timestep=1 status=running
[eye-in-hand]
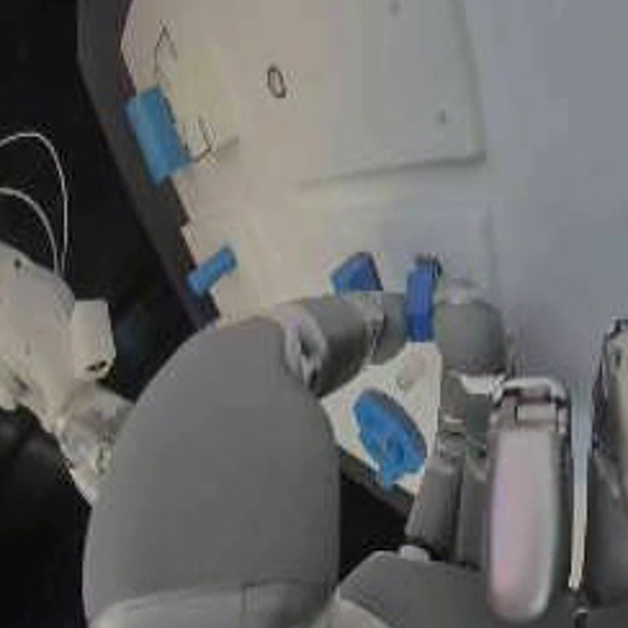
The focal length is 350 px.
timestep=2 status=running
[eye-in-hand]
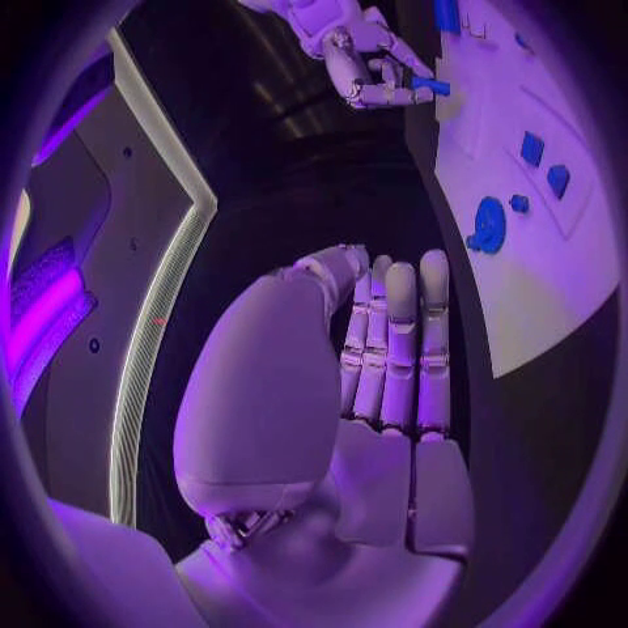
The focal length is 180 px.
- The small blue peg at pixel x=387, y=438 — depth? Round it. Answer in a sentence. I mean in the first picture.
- The z-distance from the camera to the small blue peg at pixel x=387, y=438 is 22 centimeters.
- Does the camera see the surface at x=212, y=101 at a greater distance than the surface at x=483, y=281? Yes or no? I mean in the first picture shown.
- Yes.
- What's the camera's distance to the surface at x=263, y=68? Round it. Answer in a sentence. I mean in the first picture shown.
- From the look of it, the surface at x=263, y=68 is 15 centimeters from the camera.
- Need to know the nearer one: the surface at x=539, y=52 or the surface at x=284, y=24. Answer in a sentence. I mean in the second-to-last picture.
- Between the surface at x=539, y=52 and the surface at x=284, y=24, the one that comes first in depth is the surface at x=539, y=52.
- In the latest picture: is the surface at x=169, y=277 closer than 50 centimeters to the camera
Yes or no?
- No.
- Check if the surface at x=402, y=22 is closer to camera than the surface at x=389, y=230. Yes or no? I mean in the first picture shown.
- Yes.
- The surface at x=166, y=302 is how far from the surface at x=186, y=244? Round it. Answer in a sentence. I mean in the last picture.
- The surface at x=186, y=244 and the surface at x=166, y=302 are 42 centimeters apart.
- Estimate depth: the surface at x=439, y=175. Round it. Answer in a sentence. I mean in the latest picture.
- Relative to the camera, the surface at x=439, y=175 sits at a depth of 28 centimeters.
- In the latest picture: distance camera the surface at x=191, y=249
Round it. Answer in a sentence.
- The depth at the surface at x=191, y=249 is 125 centimeters.
